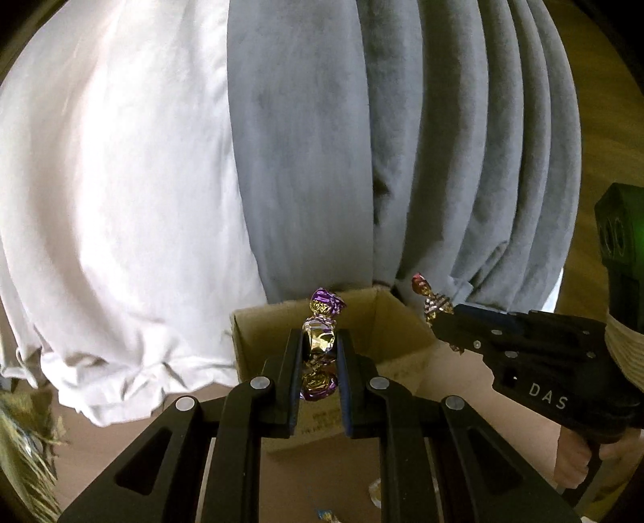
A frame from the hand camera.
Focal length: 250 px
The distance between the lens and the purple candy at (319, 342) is 0.11 metres.
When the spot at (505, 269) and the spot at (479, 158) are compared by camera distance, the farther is the spot at (505, 269).
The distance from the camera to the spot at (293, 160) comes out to 0.26 metres.
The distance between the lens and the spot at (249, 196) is 0.30 metres.
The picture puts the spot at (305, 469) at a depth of 0.25 metres.
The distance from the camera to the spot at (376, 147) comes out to 0.27 metres.
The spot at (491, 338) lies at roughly 0.11 metres from the camera.
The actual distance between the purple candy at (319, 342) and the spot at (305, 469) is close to 0.26 metres.
